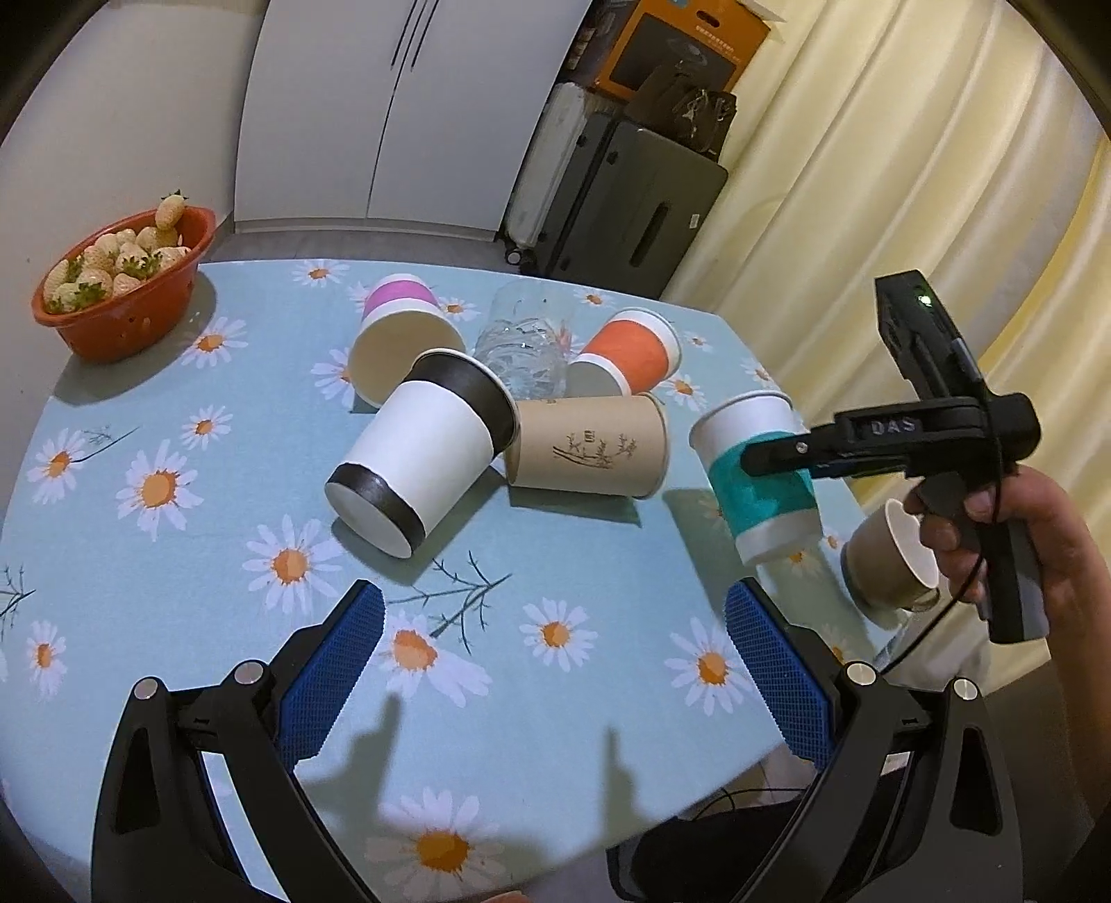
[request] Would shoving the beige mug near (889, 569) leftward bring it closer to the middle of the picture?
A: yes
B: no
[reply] A
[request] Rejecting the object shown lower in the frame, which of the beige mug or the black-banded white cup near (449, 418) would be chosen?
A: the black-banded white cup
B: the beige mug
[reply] A
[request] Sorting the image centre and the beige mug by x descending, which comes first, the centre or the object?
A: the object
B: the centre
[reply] A
